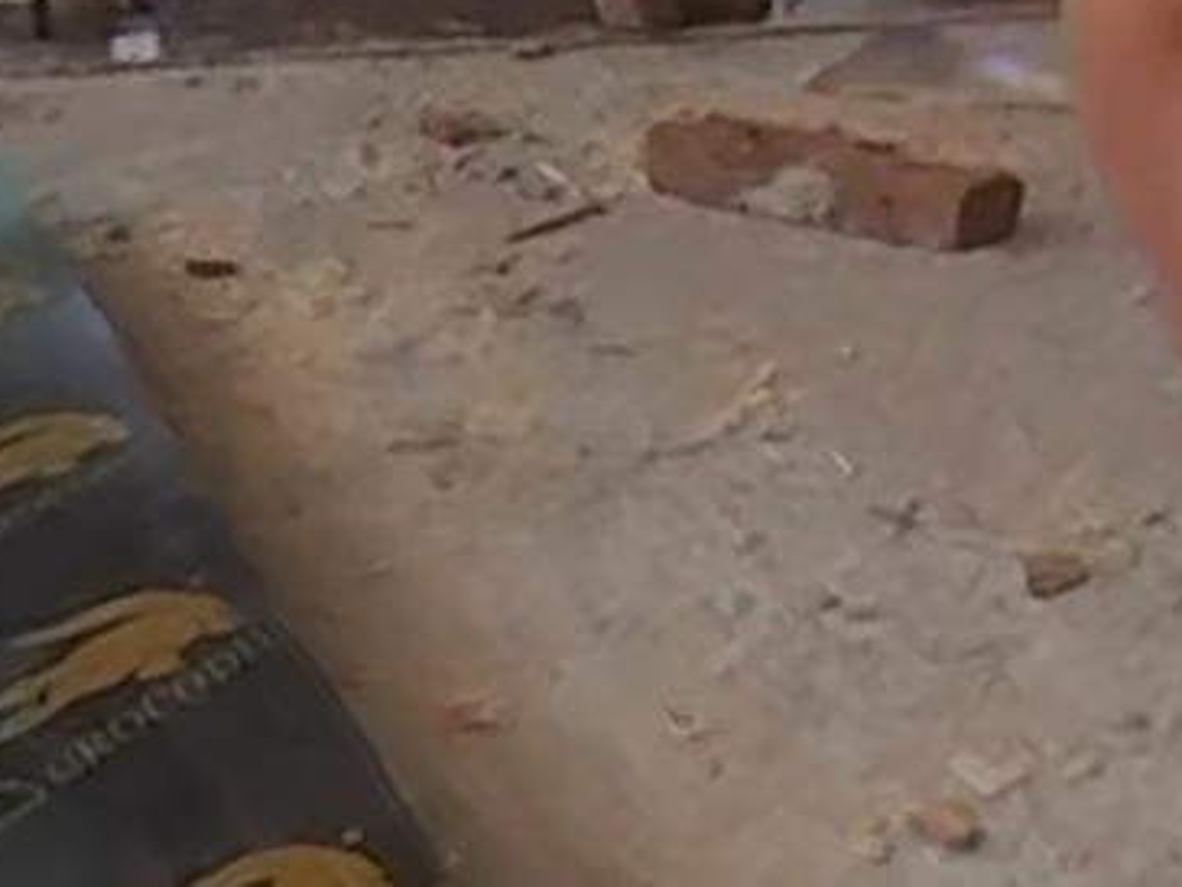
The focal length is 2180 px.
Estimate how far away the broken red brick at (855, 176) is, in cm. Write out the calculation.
Edge pixels: (642, 140), (1019, 219)
Real span ≈ 24.0 cm
Apparent span = sqrt((1019 - 642)^2 + (219 - 140)^2) = 385 px
Depth = focal length * real span / apparent span = 2180 * 24.0 / 385 = 135.9 cm
